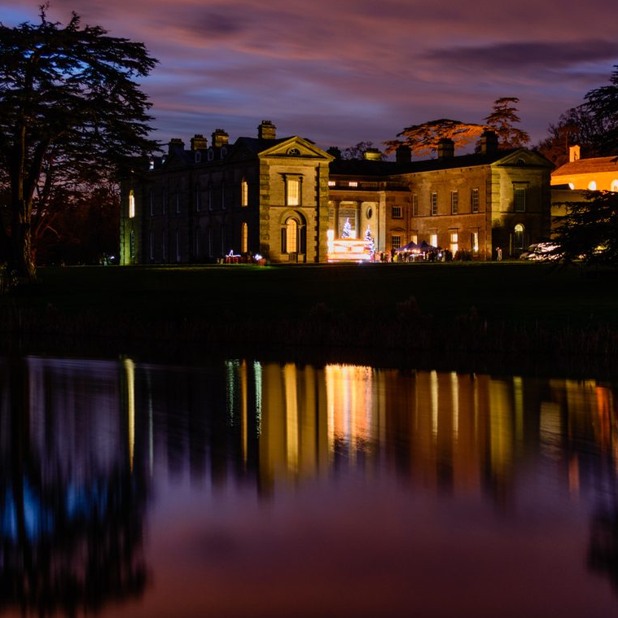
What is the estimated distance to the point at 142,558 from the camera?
27.8ft

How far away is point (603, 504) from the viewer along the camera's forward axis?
34.5ft

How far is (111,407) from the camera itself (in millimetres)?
18203

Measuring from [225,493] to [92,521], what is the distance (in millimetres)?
1673

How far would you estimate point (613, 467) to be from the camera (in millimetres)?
12475

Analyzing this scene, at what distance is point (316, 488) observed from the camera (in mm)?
11313

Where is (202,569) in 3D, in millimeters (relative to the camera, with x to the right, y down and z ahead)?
(-782, 1911, 8172)

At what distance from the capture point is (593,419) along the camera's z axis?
1630 cm

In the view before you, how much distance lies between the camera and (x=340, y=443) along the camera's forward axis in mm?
14460

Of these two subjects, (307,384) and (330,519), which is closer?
(330,519)

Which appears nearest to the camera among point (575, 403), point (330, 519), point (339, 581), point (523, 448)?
point (339, 581)

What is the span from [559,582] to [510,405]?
406 inches

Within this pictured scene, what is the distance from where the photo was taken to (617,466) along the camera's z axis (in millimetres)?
12590

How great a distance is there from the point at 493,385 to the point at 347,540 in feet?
39.8

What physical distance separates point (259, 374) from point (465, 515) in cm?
1335

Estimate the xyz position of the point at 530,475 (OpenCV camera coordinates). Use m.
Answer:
(2.41, 1.81, 12.02)

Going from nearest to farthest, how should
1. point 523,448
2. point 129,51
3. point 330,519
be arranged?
1. point 330,519
2. point 523,448
3. point 129,51

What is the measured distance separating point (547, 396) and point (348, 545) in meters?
10.8

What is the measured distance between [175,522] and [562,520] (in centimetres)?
342

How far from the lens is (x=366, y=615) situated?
23.3 feet

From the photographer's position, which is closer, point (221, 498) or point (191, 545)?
point (191, 545)

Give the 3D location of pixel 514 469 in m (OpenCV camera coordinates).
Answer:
(2.30, 1.80, 12.36)

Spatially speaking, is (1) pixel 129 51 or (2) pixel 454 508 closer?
(2) pixel 454 508
